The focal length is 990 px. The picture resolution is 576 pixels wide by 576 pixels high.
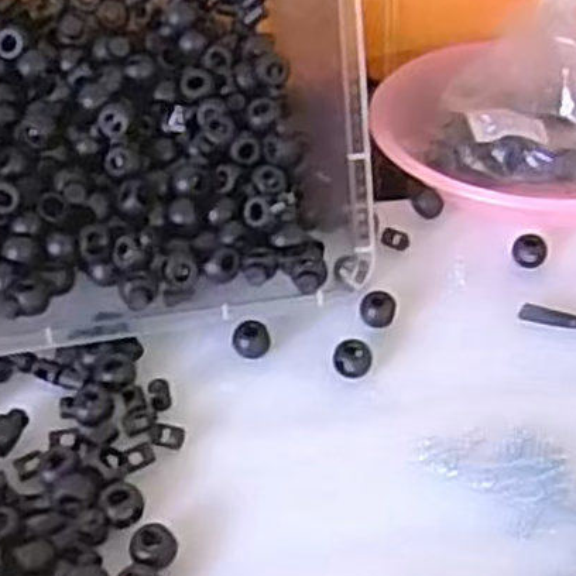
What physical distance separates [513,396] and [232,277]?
14.0cm

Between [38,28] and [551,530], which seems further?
[38,28]

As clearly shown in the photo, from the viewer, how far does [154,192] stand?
0.483 meters

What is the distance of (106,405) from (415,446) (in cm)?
13.5

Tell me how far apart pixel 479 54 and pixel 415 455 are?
279 mm

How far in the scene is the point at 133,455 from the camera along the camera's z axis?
418 millimetres

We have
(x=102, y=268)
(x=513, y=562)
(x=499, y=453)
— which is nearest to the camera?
(x=513, y=562)

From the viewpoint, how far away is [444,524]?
386mm

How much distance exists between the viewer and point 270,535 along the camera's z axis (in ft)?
1.281

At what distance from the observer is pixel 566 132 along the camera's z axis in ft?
1.814

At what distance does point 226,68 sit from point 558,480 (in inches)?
10.64

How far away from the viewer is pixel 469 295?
482 millimetres

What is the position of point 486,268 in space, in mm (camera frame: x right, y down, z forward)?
(100, -10, 494)

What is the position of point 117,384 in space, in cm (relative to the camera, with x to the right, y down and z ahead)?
(-7.4, 4.3, 44.3)

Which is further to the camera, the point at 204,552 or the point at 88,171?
the point at 88,171

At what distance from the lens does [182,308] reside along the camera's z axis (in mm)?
477

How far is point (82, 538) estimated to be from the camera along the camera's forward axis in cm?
38.8

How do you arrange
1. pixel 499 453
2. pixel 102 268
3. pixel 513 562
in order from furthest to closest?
pixel 102 268 → pixel 499 453 → pixel 513 562

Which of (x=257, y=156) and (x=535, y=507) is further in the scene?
(x=257, y=156)

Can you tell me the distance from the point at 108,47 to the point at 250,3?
0.266 feet

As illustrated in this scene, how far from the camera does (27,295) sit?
0.454 meters

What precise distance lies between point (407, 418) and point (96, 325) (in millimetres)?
152

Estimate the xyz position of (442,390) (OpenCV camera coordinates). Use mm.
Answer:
(69, 46, 439)
